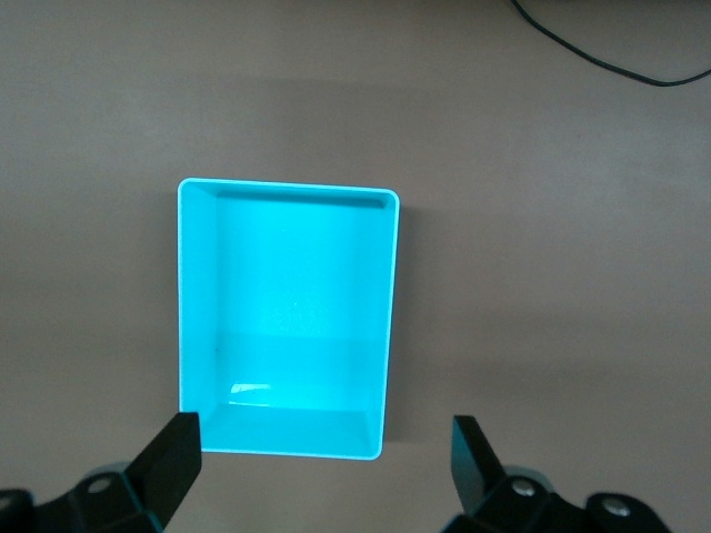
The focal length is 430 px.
**Estimate, in the real 3D scene, the distance from the bin near column 288, row 322 to the spot at column 8, row 245. Use centimetres.**
35.6 centimetres.

**Work out how far the spot at column 399, row 79 is from the camera's viewpoint. Use centimetres.**
50.3 centimetres.

**What's the depth to the bin near column 288, row 322? Use centimetres.**
55.3 centimetres.

**Is the camera more than 30 centimetres away from the spot at column 290, row 320? (Y/N)**
Y.

**Compute the depth of the spot at column 186, row 117 in camera coordinates. Use centimetres.**
50.6 centimetres.

**What's the z-distance of the spot at column 647, row 110 from the camera? Use centimetres.**
50.7 centimetres.

**What distance separates the spot at column 8, row 245 from the camera? Use centimetres.**
52.5 centimetres.

